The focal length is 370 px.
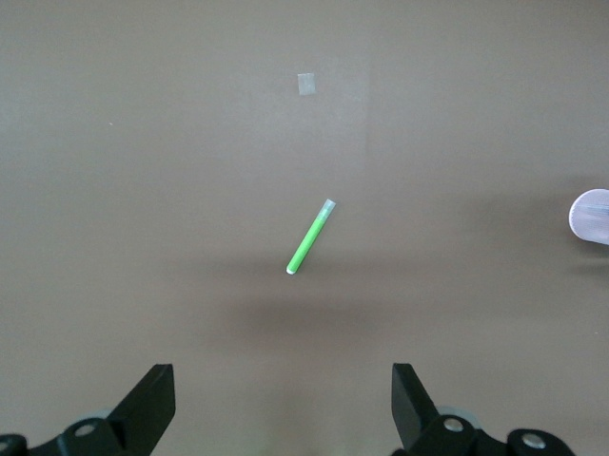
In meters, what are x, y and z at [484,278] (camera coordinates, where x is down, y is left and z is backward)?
(0.075, -0.286, -0.591)

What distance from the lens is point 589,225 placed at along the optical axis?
541mm

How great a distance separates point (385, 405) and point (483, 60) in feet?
1.88

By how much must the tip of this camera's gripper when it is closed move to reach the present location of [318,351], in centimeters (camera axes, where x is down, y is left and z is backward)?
(13.9, -2.8, -45.3)

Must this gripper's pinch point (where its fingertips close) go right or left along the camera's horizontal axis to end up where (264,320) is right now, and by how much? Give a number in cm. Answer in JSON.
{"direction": "left", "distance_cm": 6.1}

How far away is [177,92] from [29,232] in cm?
33.4

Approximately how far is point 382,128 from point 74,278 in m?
0.55

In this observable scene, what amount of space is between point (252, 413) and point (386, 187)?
1.470 ft

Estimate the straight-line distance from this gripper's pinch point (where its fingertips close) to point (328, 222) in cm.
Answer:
42.6

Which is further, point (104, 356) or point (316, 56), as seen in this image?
point (104, 356)

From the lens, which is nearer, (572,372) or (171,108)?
(171,108)

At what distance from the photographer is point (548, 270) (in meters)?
0.59

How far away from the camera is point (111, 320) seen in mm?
615

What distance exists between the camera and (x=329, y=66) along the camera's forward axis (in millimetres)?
543

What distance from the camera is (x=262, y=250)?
0.59 metres

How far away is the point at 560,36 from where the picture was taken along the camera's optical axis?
0.53m

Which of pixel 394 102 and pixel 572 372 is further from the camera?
pixel 572 372

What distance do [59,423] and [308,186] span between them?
0.61 metres

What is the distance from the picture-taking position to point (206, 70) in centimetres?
54.7

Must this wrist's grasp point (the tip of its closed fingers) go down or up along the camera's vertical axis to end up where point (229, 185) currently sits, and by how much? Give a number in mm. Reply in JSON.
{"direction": "up", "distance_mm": 135}

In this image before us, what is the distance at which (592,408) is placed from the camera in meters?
0.62

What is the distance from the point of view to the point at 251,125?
0.56 metres

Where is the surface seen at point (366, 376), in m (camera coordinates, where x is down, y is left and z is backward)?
(0.245, -0.101, -0.623)

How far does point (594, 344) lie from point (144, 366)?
75.6cm

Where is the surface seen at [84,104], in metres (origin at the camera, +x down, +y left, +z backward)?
(-0.196, 0.341, -0.558)
